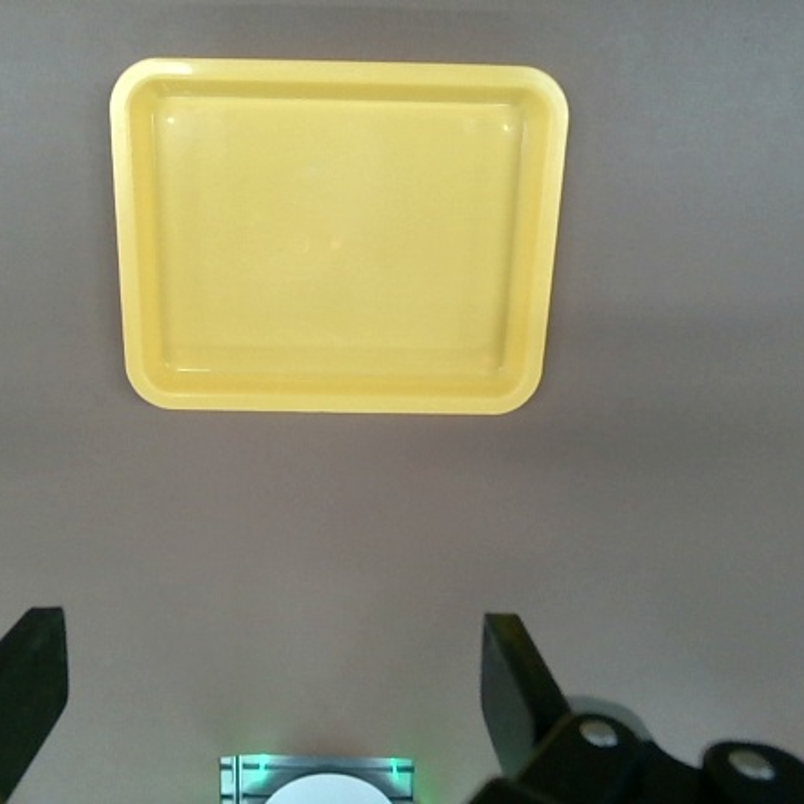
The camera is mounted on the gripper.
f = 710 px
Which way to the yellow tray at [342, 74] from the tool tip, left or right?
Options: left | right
right
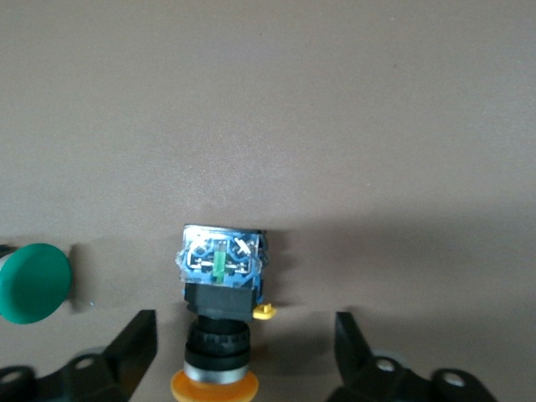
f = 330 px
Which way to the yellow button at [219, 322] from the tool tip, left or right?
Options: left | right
left
